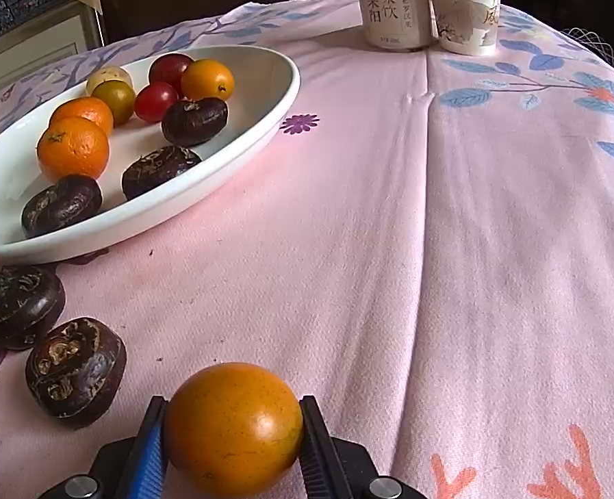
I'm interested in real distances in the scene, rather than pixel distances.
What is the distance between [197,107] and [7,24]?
1.477 meters

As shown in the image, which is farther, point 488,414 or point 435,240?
point 435,240

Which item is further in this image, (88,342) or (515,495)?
(88,342)

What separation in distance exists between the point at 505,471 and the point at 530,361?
0.040 meters

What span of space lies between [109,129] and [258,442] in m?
0.250

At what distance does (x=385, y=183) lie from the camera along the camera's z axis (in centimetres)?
20.6

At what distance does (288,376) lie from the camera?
138 millimetres

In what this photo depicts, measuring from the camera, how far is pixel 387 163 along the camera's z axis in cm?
21.8

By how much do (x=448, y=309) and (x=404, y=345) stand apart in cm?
2.3

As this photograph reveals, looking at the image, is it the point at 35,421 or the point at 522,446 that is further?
the point at 35,421

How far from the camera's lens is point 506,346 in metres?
0.132

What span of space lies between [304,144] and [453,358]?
0.155m

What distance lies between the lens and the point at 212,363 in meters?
0.146

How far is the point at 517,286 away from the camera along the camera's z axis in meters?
0.149

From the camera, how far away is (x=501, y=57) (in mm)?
308

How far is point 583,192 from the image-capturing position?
0.177 metres

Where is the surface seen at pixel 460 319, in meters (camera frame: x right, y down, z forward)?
(0.056, 0.023, 0.143)

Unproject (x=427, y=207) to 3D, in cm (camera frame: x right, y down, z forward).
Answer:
(5.6, -2.0, 18.9)

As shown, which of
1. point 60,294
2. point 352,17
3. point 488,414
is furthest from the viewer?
point 352,17

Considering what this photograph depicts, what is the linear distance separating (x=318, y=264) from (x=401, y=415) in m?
0.073

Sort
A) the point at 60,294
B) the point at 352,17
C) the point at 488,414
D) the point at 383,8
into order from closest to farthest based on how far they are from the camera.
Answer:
the point at 488,414 → the point at 60,294 → the point at 383,8 → the point at 352,17

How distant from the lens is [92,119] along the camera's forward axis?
0.816ft

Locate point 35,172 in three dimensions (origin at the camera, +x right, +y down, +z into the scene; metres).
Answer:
(-0.203, -0.066, 0.272)
